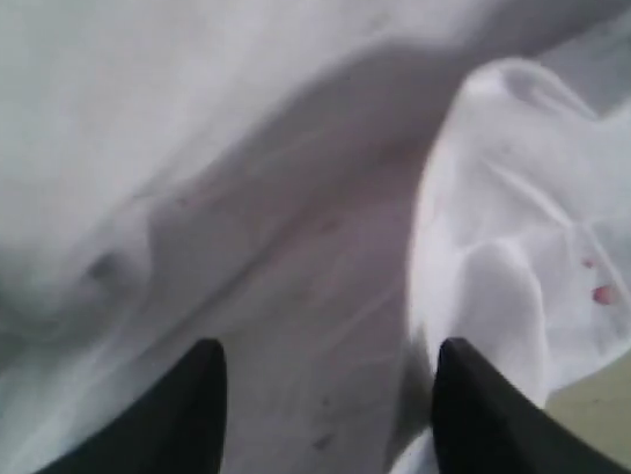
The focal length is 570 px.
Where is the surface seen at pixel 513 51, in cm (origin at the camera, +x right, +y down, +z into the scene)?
(5.4, -5.0, 15.4)

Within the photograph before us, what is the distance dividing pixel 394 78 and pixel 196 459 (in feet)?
0.362

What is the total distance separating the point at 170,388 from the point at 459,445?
5.1 cm

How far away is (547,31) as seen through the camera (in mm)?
151

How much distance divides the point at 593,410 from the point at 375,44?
4.82 inches

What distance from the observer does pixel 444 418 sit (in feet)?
0.365

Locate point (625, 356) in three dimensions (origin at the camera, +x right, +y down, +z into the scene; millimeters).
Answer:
(88, 34, 161)

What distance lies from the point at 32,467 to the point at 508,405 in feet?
0.476

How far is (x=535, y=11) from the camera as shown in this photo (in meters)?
0.150

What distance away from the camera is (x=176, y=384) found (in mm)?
95

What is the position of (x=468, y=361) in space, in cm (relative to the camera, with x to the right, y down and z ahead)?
(2.8, 2.3, 10.4)

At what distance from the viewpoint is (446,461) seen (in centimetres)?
11.0

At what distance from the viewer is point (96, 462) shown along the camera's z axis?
0.073m

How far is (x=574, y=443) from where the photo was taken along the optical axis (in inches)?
3.12

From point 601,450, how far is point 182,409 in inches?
5.28

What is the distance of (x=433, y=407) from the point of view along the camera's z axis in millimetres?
120

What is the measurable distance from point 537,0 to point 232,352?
12.8 centimetres

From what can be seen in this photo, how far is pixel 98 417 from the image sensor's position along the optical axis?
0.171 meters
